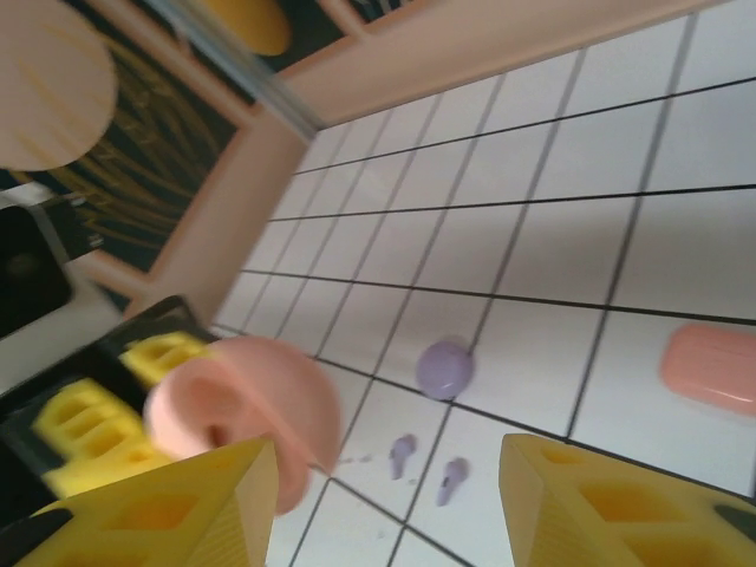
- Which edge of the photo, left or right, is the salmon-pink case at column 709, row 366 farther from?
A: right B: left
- B: left
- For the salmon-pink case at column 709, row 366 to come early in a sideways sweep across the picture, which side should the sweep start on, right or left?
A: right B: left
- A: right
